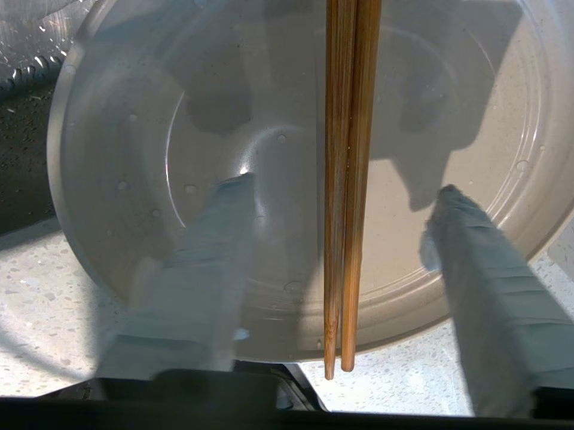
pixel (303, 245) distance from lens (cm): 18.4
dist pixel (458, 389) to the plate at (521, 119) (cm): 25.5
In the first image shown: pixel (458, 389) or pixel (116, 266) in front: pixel (116, 266)
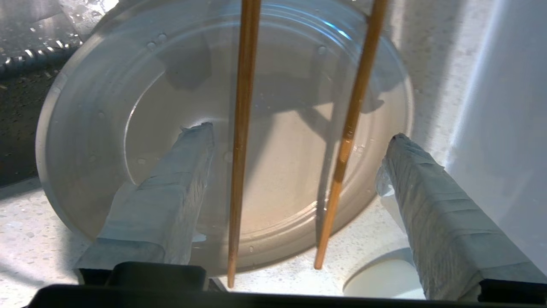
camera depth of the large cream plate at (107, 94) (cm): 12.9
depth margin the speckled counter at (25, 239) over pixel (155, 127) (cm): 2.7
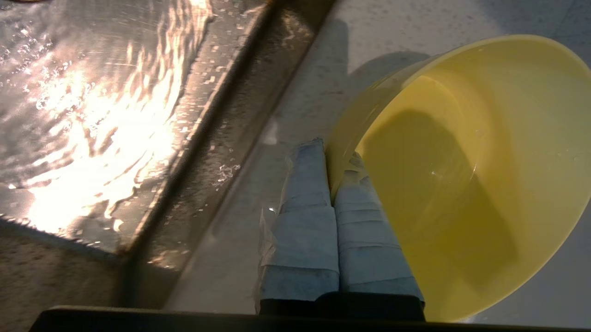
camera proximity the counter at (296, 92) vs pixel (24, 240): counter at (296, 92)
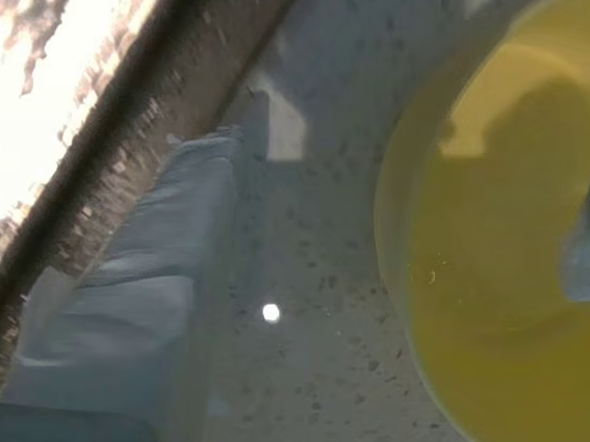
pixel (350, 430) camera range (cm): 20.9
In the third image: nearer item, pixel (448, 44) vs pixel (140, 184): pixel (448, 44)
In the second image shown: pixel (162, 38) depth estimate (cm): 12.3
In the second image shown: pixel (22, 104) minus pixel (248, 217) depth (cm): 9.2
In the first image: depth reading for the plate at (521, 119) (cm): 15.2
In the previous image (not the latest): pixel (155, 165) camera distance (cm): 35.2
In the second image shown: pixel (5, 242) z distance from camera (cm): 17.7
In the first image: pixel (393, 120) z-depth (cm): 15.2
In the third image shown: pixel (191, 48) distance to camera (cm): 34.9
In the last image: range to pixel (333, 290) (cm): 19.7
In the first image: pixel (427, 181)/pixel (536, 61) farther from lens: pixel (427, 181)
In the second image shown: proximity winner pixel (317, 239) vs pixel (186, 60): pixel (186, 60)
